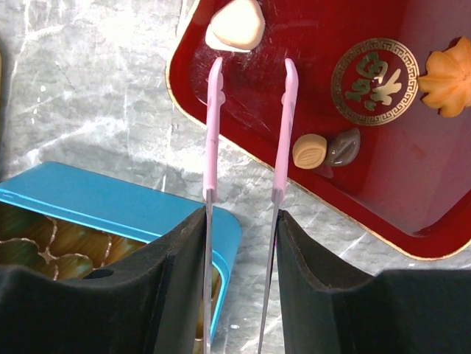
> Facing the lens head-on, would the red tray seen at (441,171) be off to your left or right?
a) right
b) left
b)
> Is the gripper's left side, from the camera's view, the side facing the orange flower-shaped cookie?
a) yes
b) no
b)
